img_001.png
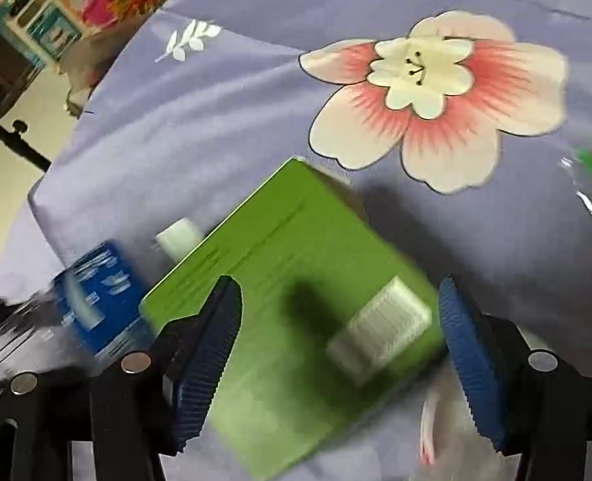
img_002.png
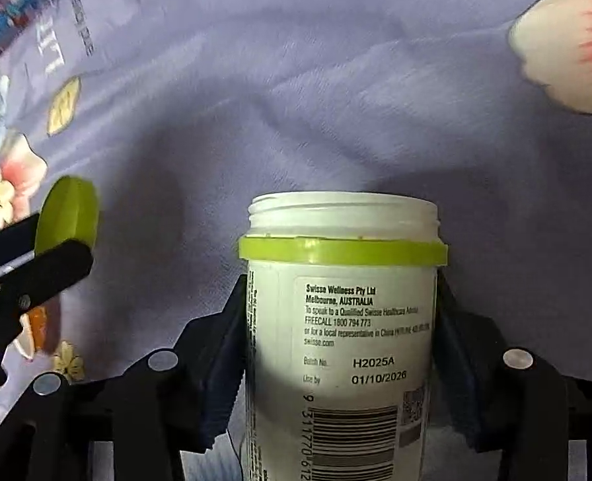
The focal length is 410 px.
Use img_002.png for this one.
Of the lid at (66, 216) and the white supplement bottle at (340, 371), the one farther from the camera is the lid.
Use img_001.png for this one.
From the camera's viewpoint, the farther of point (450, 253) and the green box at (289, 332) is point (450, 253).
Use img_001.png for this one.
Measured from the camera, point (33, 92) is 61.7 inches away.
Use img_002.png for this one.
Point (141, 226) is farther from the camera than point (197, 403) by 6.2 inches.
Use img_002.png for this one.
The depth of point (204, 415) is 3.0 inches.
